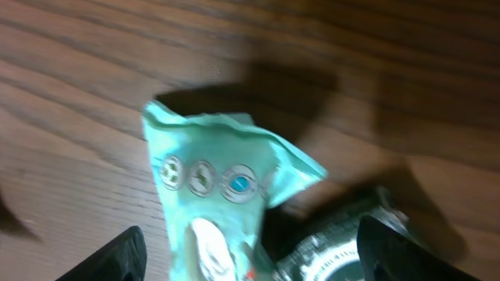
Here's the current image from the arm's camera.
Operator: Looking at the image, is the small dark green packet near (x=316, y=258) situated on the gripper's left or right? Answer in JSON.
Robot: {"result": "right"}
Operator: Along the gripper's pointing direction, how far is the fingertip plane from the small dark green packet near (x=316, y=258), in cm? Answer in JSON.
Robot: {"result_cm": 2.1}
